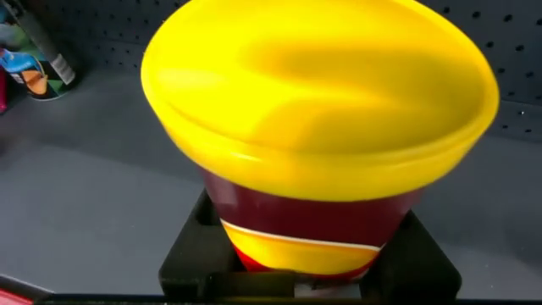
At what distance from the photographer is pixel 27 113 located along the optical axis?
0.365 meters

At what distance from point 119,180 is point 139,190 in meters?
0.028

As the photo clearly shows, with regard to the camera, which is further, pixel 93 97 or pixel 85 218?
pixel 93 97

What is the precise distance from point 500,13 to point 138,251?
1.265 feet

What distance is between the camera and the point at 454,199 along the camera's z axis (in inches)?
11.26

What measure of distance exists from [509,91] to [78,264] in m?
0.453

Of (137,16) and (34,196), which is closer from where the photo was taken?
(34,196)

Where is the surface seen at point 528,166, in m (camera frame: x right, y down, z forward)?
(0.285, 0.014, 0.312)

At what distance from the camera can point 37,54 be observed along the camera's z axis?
339 millimetres

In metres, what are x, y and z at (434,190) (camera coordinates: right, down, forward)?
(0.170, 0.038, 0.292)

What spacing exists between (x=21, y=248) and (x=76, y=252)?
5.1 centimetres

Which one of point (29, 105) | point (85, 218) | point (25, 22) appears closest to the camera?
point (85, 218)

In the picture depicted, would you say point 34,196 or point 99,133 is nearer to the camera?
point 34,196

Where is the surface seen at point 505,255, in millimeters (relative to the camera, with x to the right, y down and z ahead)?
(210, 91, 252)

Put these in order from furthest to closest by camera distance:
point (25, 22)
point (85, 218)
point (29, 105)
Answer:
1. point (29, 105)
2. point (25, 22)
3. point (85, 218)

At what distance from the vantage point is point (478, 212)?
277mm

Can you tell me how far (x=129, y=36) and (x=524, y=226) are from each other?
0.501m

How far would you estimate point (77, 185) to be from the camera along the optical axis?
0.297 meters

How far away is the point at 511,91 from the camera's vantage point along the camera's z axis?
29.5 cm

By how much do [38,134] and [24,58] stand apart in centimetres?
9.0

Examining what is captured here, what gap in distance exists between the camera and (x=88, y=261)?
246 mm

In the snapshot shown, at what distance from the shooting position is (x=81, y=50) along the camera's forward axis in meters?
0.402

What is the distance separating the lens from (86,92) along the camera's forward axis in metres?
0.391
